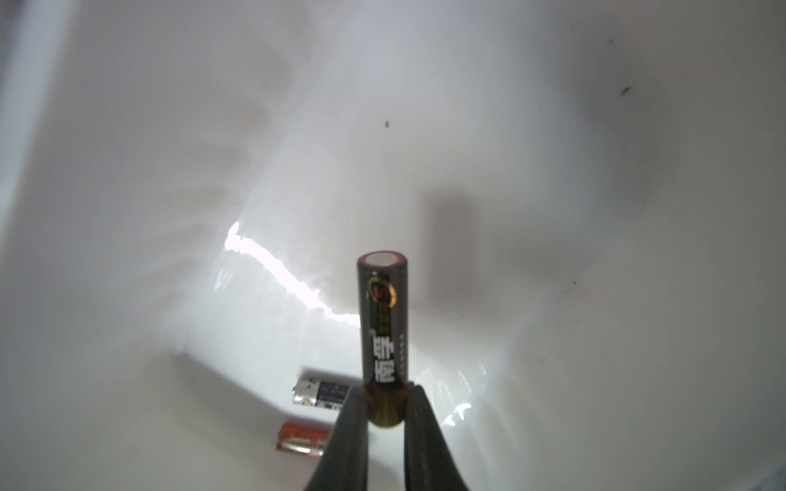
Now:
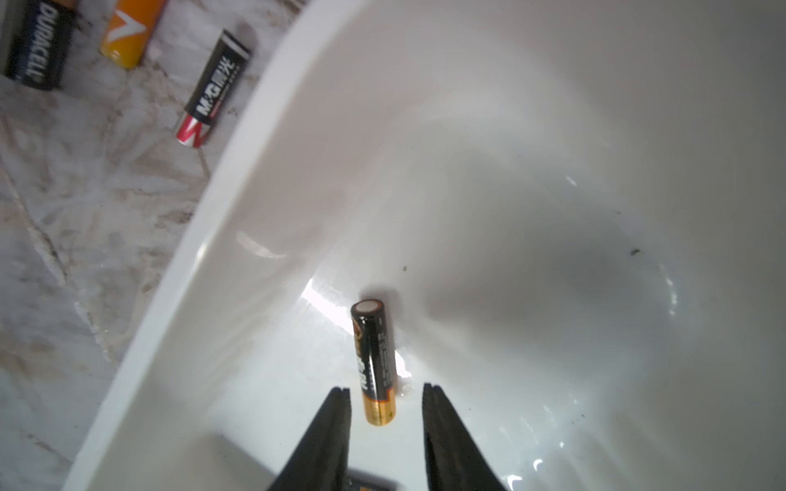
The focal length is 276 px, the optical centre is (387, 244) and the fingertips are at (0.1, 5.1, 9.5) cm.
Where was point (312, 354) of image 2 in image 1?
[287, 242]
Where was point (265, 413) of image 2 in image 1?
[233, 317]
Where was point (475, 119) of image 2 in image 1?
out of view
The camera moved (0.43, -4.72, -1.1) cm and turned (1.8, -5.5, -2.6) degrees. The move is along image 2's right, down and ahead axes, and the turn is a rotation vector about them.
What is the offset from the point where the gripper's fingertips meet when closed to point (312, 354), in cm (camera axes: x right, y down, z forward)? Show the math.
Match in image 1: (287, 242)
Lens distortion: small
Corrected for the turn = (287, 242) rotated by (-1.8, 5.5, 2.6) degrees = (316, 247)
Parallax in y = 247 - 354 = -107 px
Pixels from centre = 247 - 244 = 3 px
Depth = (focal length × move down - pixels from centre × move ahead) / parallax = (276 × (-4.72) - 3 × (-1.1)) / (-107) = (-1302.72 - (-3.3)) / (-107) = -1299.42 / (-107) = 12.1 cm
Right of the camera ≈ -3.3 cm
Down from the camera ≈ 4.5 cm
Offset = (right, down, depth) - fingertips = (-3.3, 4.5, 12.1) - (0.1, 5.1, 9.5) = (-3.4, -0.6, 2.6) cm
Between the fingers? no
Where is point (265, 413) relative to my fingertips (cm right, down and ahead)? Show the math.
Match in image 1: (233, 317)
Lens distortion: small, but non-square pixels can throw off triangulation
Depth ≈ 13.9 cm
Right of the camera ≈ -6.2 cm
Down from the camera ≈ 8.0 cm
Offset = (right, down, depth) - fingertips = (-6.2, 8.0, 13.9) - (0.1, 5.1, 9.5) = (-6.3, 2.9, 4.4) cm
Between the fingers? no
